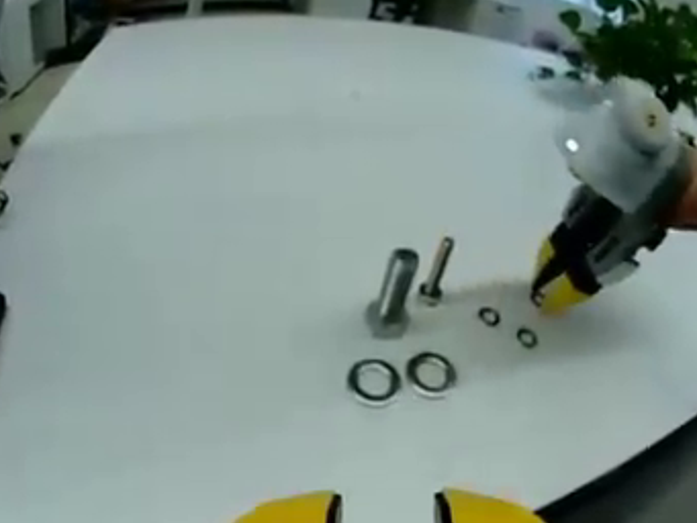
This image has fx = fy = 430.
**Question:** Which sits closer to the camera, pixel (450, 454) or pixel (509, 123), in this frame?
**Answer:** Pixel (450, 454).

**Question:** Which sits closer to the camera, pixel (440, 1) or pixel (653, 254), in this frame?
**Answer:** Pixel (653, 254).

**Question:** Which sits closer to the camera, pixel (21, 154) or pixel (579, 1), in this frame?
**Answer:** Pixel (21, 154).

